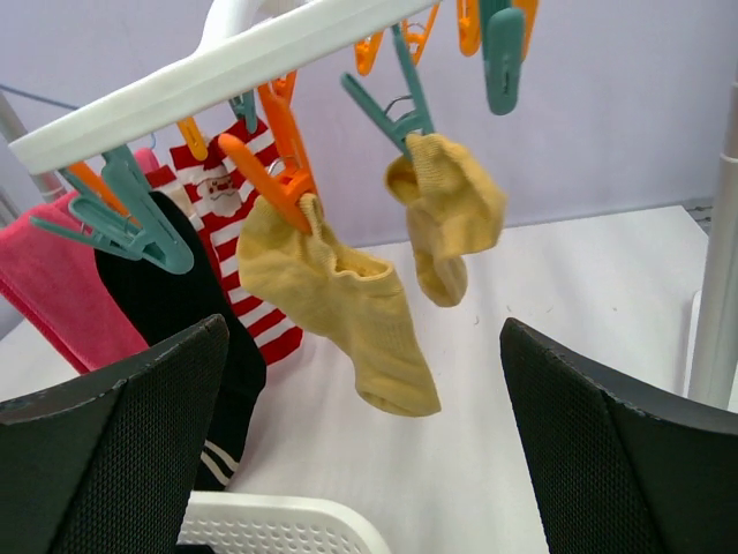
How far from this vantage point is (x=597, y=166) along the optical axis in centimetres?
63.8

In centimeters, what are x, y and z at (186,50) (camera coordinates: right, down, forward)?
(-25.6, -31.4, 62.1)

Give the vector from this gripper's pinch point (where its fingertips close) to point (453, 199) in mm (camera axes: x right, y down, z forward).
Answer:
(38, -51, 44)

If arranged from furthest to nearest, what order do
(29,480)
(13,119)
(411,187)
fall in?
(13,119)
(411,187)
(29,480)

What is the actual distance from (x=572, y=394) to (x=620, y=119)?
2.052 feet

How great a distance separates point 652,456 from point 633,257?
1.853 feet

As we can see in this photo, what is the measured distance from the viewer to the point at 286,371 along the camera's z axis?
1.779 feet

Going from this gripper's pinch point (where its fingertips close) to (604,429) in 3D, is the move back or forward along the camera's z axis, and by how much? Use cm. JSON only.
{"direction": "back", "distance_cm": 6.5}

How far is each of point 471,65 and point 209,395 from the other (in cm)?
57.5

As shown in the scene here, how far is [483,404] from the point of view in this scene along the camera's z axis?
44.0cm

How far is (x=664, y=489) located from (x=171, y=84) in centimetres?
17.3

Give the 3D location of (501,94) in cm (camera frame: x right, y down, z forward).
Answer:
(6.3, -8.8, 21.8)

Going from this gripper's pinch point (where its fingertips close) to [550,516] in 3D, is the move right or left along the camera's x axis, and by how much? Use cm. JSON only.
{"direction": "right", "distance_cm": 4.7}

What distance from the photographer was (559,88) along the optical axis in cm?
58.7

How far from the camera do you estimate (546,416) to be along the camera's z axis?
113 mm

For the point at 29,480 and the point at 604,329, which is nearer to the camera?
the point at 29,480

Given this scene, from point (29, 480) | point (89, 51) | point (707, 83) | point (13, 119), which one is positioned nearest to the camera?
point (29, 480)

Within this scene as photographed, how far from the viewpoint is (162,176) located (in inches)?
15.81

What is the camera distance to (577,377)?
0.097 meters

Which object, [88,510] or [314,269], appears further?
[314,269]

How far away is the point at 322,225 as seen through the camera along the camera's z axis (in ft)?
0.700

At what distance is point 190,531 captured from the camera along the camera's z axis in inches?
13.56

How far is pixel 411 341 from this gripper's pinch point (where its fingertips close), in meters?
0.085

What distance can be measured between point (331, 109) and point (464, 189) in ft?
1.647

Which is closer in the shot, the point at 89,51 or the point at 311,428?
the point at 311,428

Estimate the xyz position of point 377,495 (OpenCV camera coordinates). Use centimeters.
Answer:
(0.6, 19.0, 39.0)

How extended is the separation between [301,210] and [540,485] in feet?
0.469
